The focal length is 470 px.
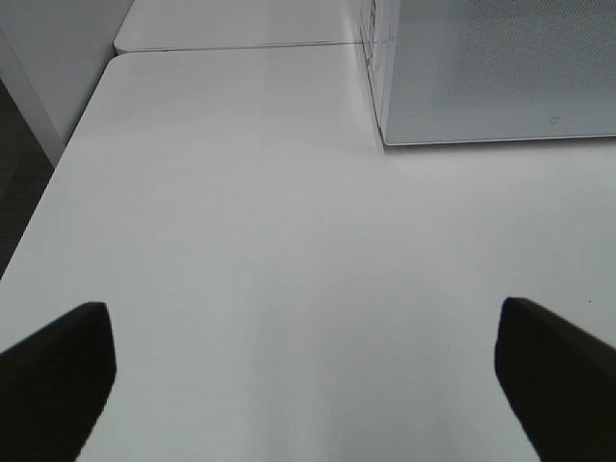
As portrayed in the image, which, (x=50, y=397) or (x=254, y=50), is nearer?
(x=50, y=397)

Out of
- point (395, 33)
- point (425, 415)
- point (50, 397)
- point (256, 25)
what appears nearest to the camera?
point (50, 397)

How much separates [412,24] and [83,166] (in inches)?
11.98

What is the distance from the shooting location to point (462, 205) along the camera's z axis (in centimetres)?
36.6

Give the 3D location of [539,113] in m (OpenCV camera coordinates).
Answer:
(0.185, -0.077, 0.380)

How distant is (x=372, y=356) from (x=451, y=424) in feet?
0.185

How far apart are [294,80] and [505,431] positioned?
1.201 ft

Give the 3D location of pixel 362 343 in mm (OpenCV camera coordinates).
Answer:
(35, 84, 300)

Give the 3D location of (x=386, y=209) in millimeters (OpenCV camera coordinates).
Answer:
(63, -1, 371)

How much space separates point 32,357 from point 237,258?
26.1cm

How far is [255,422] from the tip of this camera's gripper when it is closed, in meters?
0.179

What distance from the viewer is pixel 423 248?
1.128 ft

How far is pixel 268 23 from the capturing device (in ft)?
1.883

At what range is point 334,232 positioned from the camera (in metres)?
0.360

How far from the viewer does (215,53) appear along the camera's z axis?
0.539 m

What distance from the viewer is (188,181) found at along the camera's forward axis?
0.408m

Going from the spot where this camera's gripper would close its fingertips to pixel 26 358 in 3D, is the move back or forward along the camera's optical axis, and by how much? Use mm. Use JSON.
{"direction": "back", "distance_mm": 32}

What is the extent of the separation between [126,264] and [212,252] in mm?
63

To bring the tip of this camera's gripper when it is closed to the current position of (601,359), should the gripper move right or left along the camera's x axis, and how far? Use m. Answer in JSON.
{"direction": "right", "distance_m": 0.054}

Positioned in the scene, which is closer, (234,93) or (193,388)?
(193,388)

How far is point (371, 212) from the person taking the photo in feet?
1.215

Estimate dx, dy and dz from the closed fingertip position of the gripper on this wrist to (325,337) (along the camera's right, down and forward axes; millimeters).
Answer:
(13, 50, 183)

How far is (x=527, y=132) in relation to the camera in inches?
15.52

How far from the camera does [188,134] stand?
1.474ft

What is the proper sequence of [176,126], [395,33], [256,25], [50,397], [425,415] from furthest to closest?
[256,25], [176,126], [395,33], [425,415], [50,397]

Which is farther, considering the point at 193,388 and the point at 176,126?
the point at 176,126
